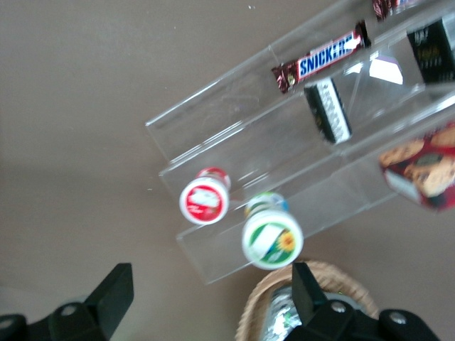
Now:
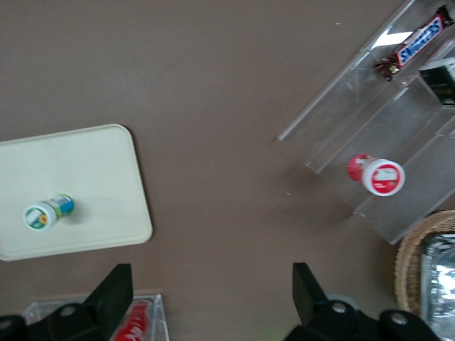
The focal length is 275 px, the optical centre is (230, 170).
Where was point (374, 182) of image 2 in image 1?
[188, 202]
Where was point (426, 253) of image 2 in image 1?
[271, 301]
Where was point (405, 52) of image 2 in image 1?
[306, 63]
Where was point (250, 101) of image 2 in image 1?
[128, 69]
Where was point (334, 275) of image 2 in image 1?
[182, 295]
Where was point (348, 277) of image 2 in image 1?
[197, 301]
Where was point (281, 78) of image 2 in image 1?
[170, 52]
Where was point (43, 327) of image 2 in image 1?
on the gripper
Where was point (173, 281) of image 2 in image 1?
[4, 248]
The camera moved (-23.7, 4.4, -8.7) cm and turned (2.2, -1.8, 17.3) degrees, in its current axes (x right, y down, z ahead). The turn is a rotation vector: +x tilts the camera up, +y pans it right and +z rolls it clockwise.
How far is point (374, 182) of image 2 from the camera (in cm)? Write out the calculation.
Same point in image 1: (188, 202)
Lens distortion: small
Corrected for the turn = (188, 202) rotated by (-2.2, 1.8, -17.3) degrees = (209, 222)
Parallax in x = 209 - 374 = -165 px
Pixels from centre = 209 - 230 = -21 px
Depth = (focal length * move right - pixels from centre * move ahead) / parallax = (275 * (-23.7) - (-21) * (-8.7)) / (-165) = (-6517.5 - 182.7) / (-165) = -6700.2 / (-165) = 40.6 cm
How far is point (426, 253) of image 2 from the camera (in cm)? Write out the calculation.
Same point in image 1: (271, 301)
Lens distortion: small
Corrected for the turn = (271, 301) rotated by (-2.2, 1.8, -17.3) degrees = (320, 295)
Parallax in x = 320 - 426 = -106 px
Pixels from centre = 320 - 230 = 90 px
Depth = (focal length * move right - pixels from centre * move ahead) / parallax = (275 * (-23.7) - 90 * (-8.7)) / (-106) = (-6517.5 - (-783)) / (-106) = -5734.5 / (-106) = 54.1 cm
